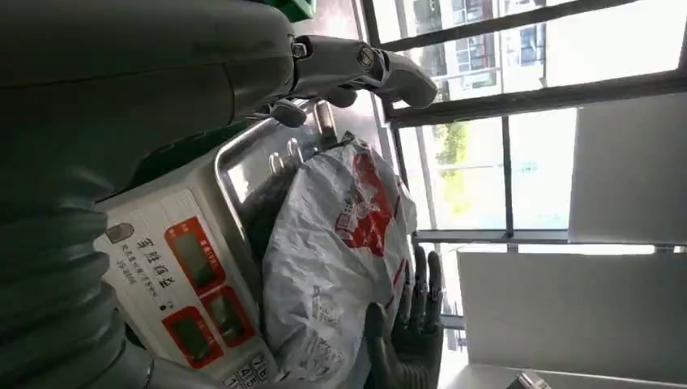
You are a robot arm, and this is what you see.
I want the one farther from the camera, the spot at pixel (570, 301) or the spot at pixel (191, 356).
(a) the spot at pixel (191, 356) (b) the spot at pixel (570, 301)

b

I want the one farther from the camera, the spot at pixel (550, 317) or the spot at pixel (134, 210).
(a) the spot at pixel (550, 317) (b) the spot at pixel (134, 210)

a

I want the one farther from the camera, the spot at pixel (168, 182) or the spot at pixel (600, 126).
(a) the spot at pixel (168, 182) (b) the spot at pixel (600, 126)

b

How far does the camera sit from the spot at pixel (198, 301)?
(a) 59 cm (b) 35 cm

b

